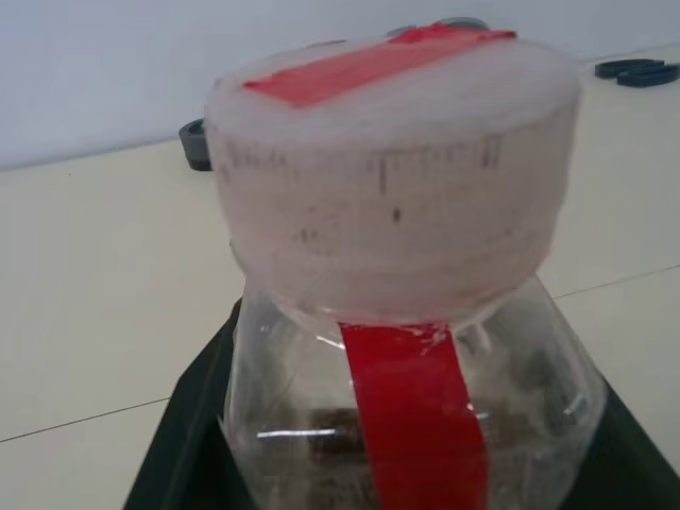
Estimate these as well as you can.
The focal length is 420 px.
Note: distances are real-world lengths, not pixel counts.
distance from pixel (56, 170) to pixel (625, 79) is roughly 0.670 m
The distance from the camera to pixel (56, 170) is 0.486 m.
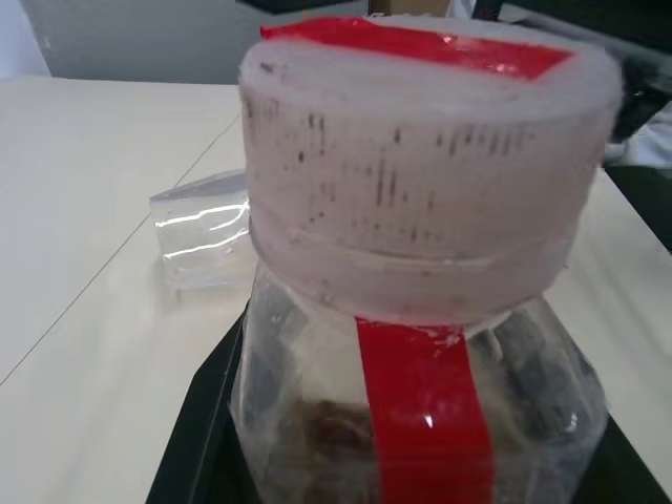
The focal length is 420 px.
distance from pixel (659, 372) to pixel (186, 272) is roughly 0.261 m
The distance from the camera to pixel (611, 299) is 0.250 m.
